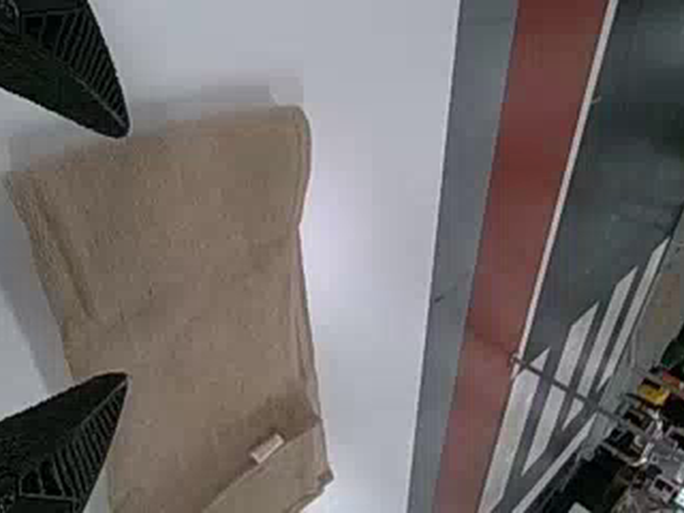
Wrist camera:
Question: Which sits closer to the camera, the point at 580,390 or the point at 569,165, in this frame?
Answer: The point at 569,165.

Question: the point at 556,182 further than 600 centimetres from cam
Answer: No.

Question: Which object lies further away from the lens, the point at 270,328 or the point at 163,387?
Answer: The point at 270,328.

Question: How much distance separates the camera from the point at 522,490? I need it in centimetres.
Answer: 527 centimetres.

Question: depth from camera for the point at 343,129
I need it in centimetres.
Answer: 37 centimetres.

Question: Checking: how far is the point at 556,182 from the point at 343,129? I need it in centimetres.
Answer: 274 centimetres.

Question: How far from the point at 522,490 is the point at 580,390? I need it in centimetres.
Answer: 129 centimetres.

